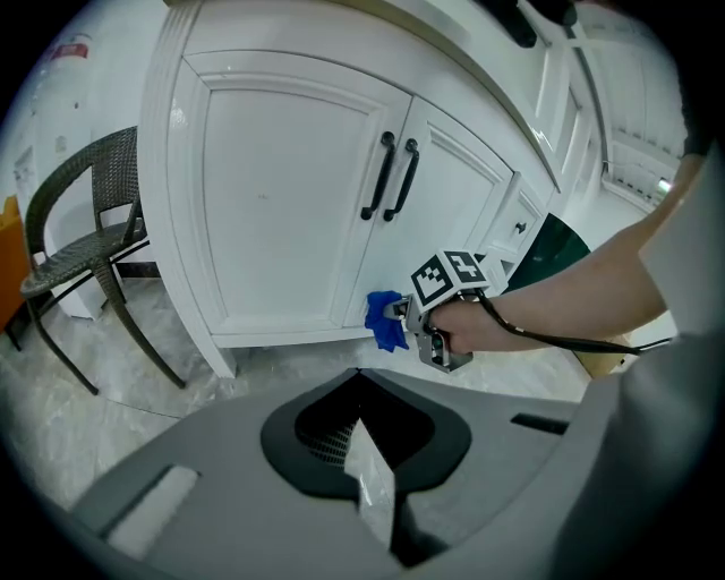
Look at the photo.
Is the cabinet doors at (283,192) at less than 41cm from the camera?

yes

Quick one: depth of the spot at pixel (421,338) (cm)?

24.8cm

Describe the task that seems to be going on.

Someone seems to be wiping the front of a white cabinet with a blue cloth held in a hand-held gripper.

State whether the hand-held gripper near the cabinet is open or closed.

It appears to be closed on a blue cloth.

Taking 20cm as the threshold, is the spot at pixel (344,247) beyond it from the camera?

yes

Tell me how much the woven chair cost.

I can't tell the chair's price from the photo.

